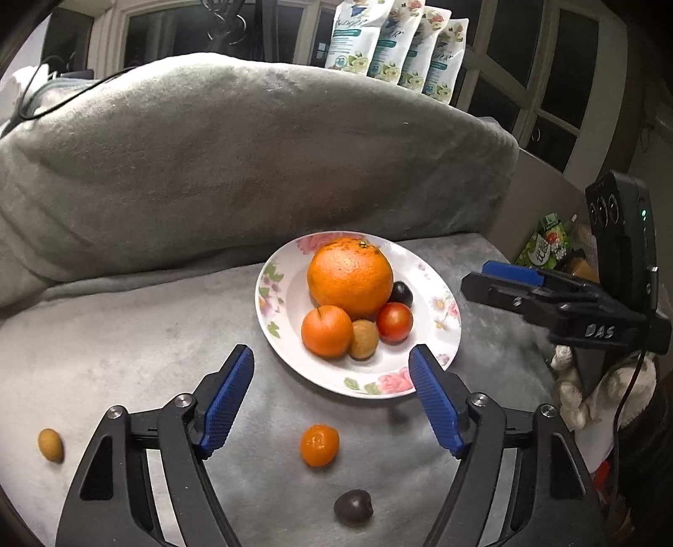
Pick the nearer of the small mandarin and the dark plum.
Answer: small mandarin
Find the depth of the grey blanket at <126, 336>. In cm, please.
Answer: 16.7
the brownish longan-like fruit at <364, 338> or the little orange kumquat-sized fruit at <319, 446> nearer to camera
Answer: little orange kumquat-sized fruit
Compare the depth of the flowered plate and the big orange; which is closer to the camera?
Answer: big orange
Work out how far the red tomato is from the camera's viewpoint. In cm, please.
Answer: 20.3
